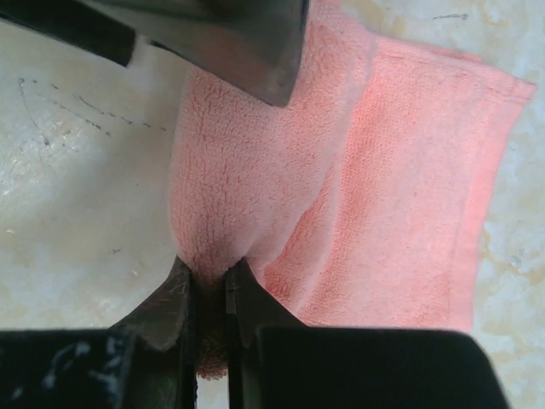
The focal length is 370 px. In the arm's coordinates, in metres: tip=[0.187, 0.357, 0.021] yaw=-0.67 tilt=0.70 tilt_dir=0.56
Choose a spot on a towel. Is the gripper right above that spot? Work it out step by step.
Towel: pixel (331, 187)
Where the gripper would land: (211, 249)
Offset right in the picture: about 0.044 m
Offset up in the picture: about 0.028 m
Picture right, in the arm's axes = (cos(yaw), sin(yaw)) = (cos(-0.67), sin(-0.67)) = (0.784, -0.621)
Picture up, in the arm's axes = (-sin(yaw), cos(yaw)) = (0.621, 0.784)
Move = offset right * picture right + offset up * picture up = 0.044 * (0.784, -0.621) + 0.028 * (0.621, 0.784) = (0.052, -0.005) m
Target = tip + move = (0.187, 0.357) + (0.052, -0.005) = (0.239, 0.352) m
Distance to move = sqrt(0.052^2 + (-0.005)^2) = 0.052 m
Lined up (within 0.02 m)? 0.052 >= 0.02, so no
